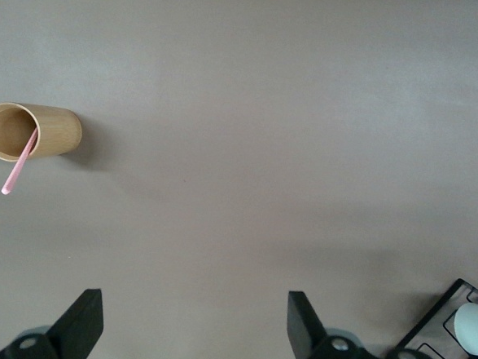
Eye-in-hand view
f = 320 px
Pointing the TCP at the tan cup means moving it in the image up.
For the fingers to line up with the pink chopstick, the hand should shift 233 millimeters left.
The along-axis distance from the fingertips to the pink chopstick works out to 210 millimeters.
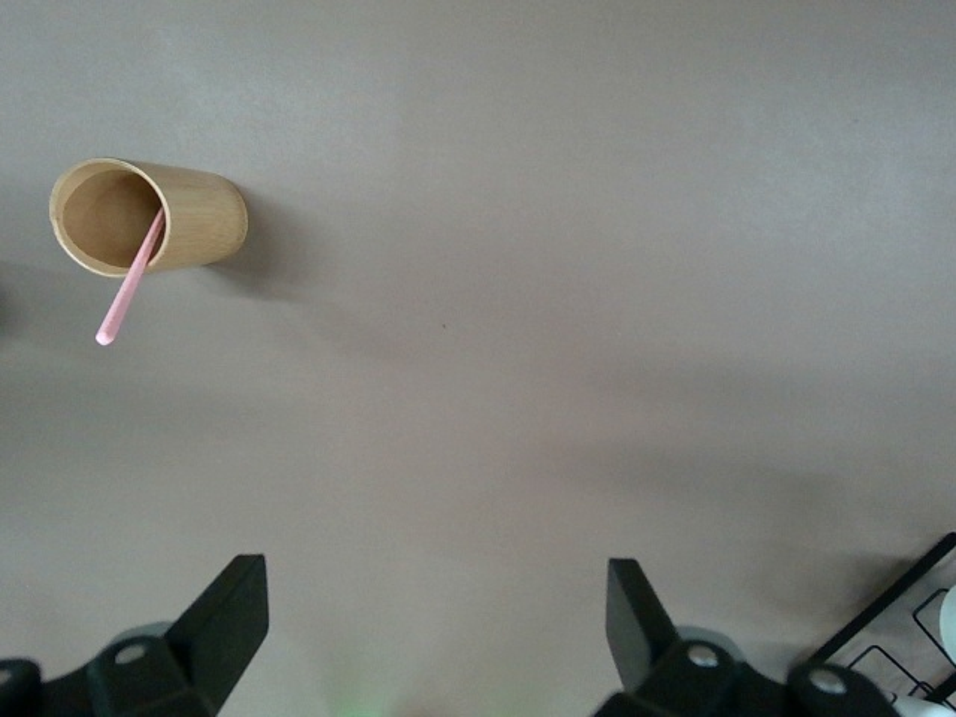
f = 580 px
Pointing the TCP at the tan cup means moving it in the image up.
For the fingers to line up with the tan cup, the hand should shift 267 millimeters left.
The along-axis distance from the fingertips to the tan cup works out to 284 millimeters.
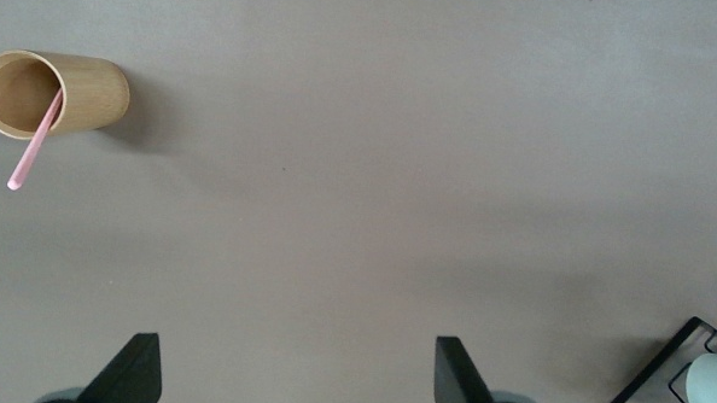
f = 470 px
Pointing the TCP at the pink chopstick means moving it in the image up.
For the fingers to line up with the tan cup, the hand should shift 296 millimeters left.
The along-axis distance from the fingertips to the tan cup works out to 309 millimeters.
